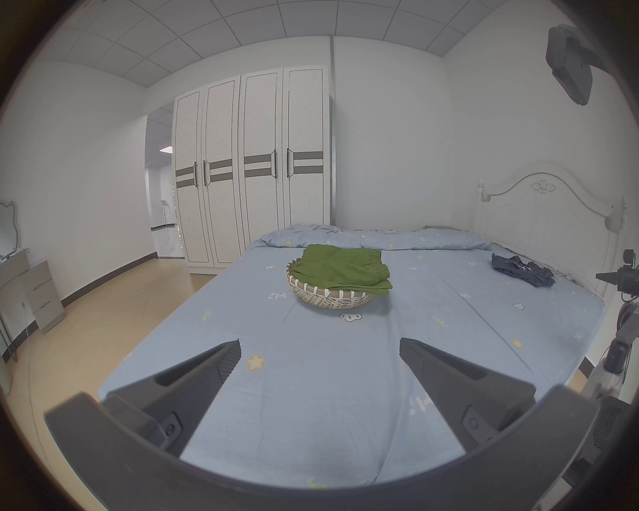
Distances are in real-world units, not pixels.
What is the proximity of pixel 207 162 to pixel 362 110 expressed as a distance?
171.0cm

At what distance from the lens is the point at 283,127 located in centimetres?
121.7

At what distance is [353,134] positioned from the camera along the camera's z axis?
1653mm

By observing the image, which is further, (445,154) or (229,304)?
(445,154)

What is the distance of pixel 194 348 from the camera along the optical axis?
28.6 centimetres

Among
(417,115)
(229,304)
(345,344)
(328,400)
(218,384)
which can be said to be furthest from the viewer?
(417,115)

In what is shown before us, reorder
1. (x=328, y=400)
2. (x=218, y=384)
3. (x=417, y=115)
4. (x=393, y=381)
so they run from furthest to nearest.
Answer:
(x=417, y=115), (x=393, y=381), (x=328, y=400), (x=218, y=384)

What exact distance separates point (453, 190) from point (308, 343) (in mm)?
2446

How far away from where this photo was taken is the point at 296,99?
3.707ft

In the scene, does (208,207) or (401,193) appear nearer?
(208,207)

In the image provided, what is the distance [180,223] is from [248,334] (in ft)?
5.969

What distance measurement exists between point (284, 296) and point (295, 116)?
1.453 meters

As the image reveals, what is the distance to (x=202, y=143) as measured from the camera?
48.71 inches

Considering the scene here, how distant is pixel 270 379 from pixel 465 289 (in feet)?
2.170

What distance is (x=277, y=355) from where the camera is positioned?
0.295m

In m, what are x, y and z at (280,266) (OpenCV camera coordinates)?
(-0.165, 0.046, 0.730)

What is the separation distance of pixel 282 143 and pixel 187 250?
146.6 cm

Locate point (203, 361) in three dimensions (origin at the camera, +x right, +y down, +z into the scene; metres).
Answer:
(-0.053, 0.048, 0.062)

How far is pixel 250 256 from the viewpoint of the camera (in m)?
0.861

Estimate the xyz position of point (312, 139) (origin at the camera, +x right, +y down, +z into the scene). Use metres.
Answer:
(-0.054, -0.957, 1.250)

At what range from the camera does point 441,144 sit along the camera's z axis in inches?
63.47

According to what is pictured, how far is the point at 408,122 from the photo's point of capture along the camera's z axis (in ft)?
5.118

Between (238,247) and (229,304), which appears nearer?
(229,304)
